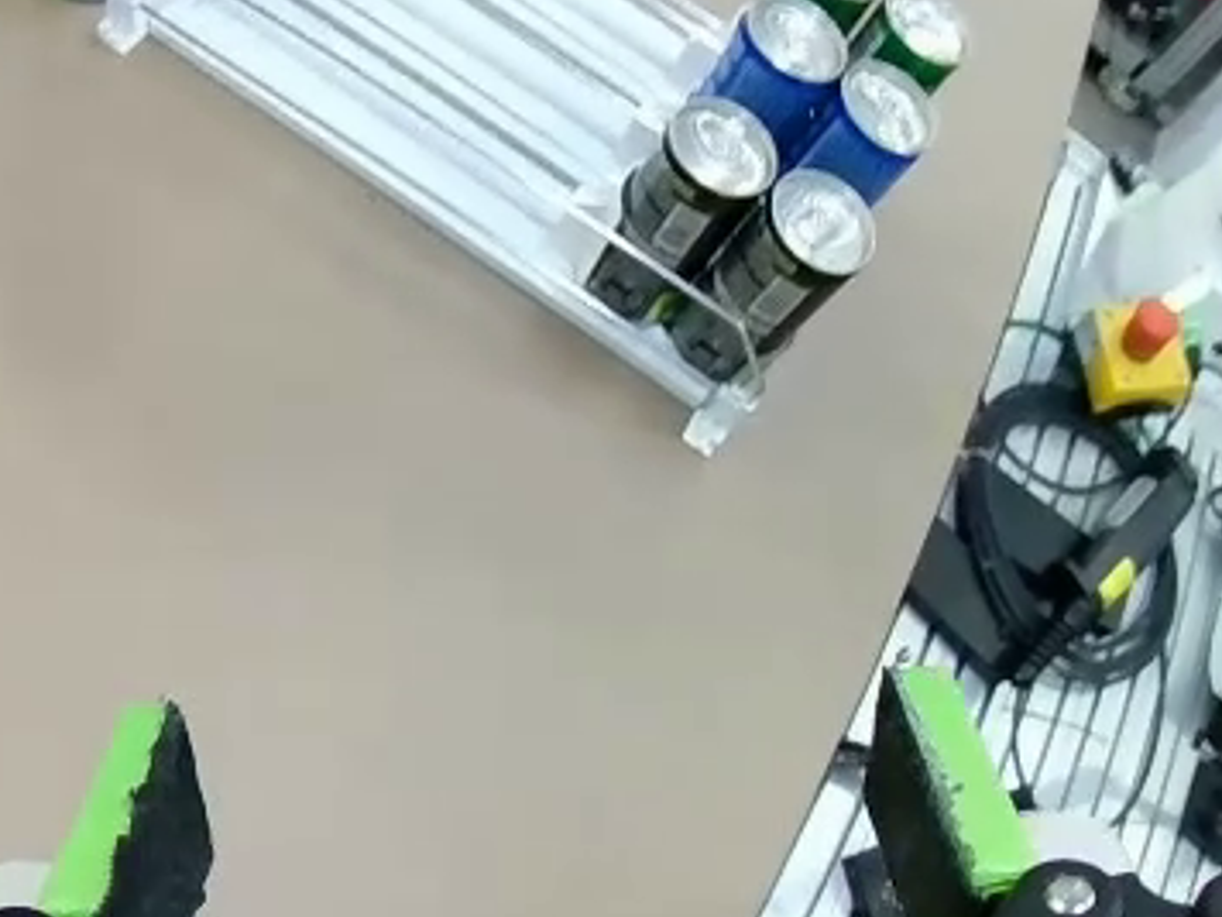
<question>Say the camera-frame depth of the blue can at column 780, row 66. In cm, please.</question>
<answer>55.1 cm</answer>
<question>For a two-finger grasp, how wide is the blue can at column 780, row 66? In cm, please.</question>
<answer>5.3 cm</answer>
